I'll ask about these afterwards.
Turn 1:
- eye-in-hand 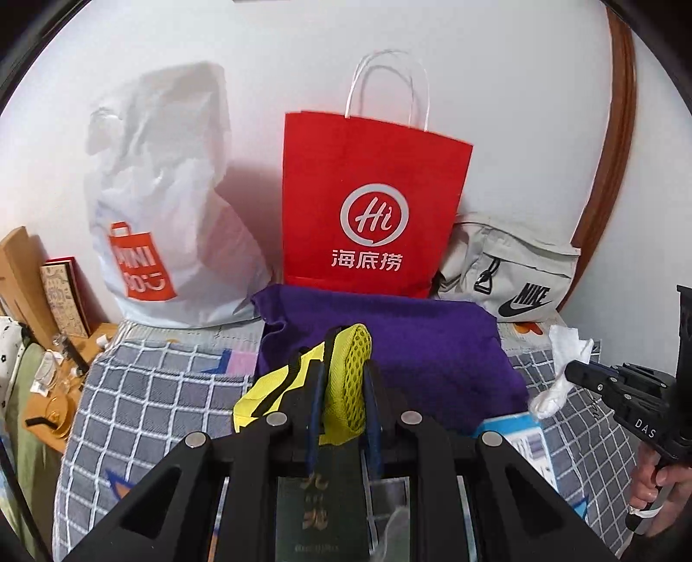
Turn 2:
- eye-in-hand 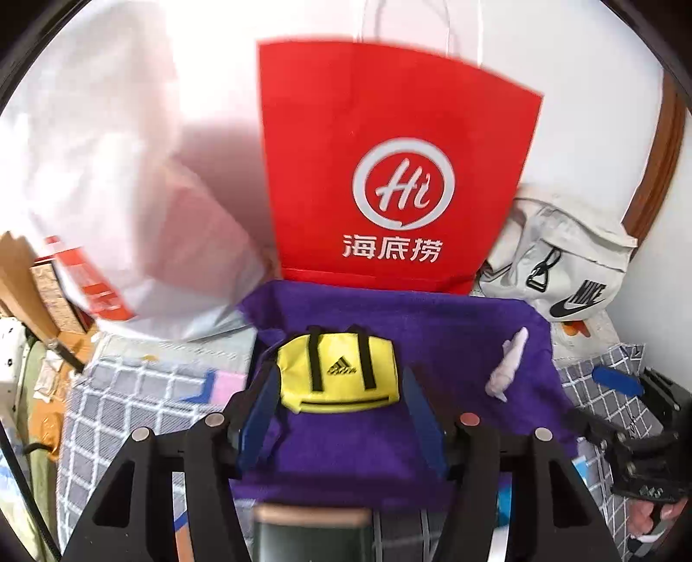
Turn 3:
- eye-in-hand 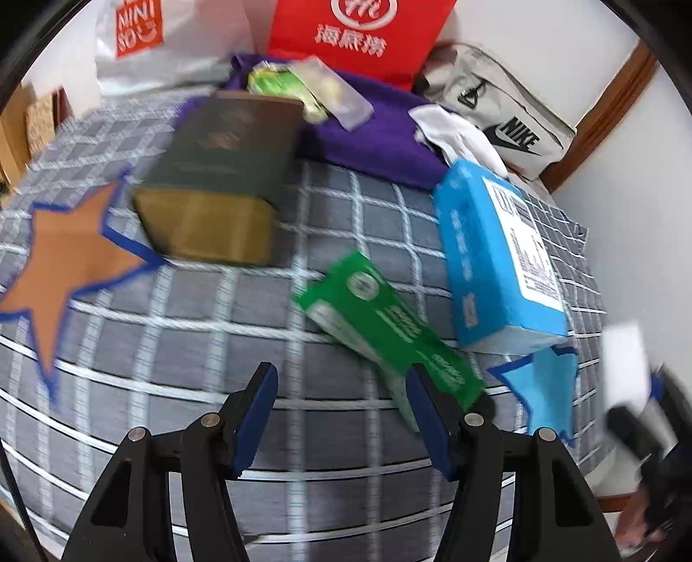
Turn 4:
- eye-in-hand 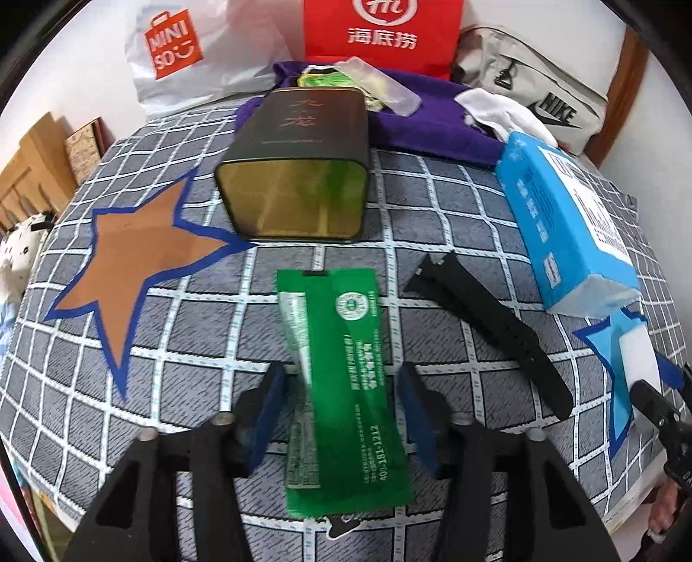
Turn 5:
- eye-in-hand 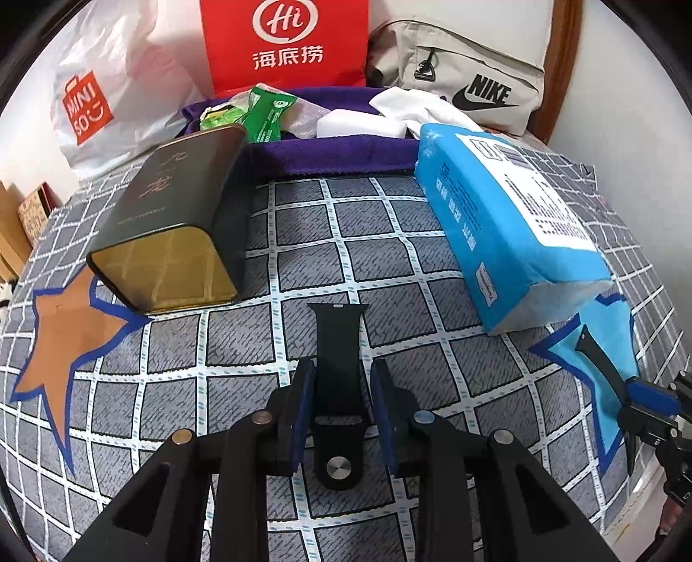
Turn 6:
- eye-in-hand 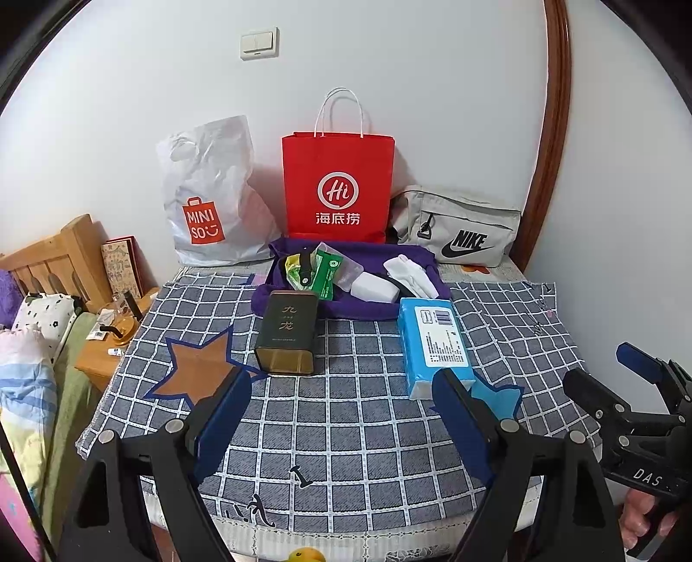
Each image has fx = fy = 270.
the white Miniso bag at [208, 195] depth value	42.4 cm
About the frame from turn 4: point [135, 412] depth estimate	10.5 cm
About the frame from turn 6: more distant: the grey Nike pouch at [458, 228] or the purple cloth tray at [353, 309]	the grey Nike pouch
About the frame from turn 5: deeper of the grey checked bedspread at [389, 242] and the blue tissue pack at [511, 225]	the grey checked bedspread
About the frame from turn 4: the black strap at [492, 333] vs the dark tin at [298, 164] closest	the dark tin
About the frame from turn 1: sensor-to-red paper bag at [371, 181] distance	28.4 cm
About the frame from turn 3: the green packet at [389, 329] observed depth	15.6 cm
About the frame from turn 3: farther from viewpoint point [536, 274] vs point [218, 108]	point [536, 274]
